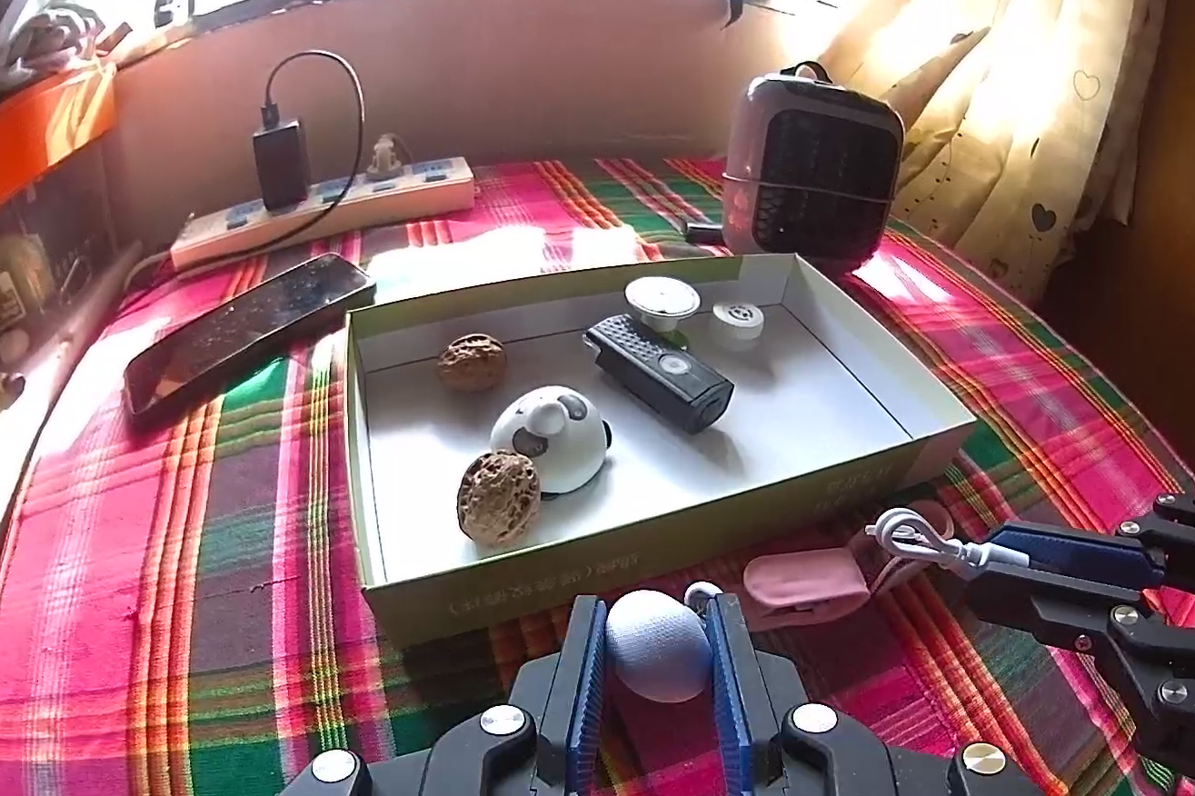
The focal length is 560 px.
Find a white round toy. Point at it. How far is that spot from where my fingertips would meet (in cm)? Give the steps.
Where the fingertips would meet: pixel (652, 615), depth ≈ 13.1 cm
White round toy: pixel (550, 439), depth ≈ 19.7 cm
Ahead = object depth − fingertip depth = 19.7 − 13.1 = 6.6 cm
Right of the fingertips ≈ -3.6 cm
Down from the fingertips ≈ -4.6 cm
Distance = √(ahead² + right² + down²) = √(6.6² + (-3.6)² + (-4.6)²) = 8.8 cm
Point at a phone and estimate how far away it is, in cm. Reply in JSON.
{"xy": [245, 334], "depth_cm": 23.4}
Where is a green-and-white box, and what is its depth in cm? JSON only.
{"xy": [654, 566], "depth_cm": 17.6}
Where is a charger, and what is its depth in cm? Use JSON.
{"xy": [283, 165], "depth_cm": 30.5}
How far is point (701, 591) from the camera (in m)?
0.13
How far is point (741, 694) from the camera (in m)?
0.08
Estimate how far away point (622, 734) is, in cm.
14.8
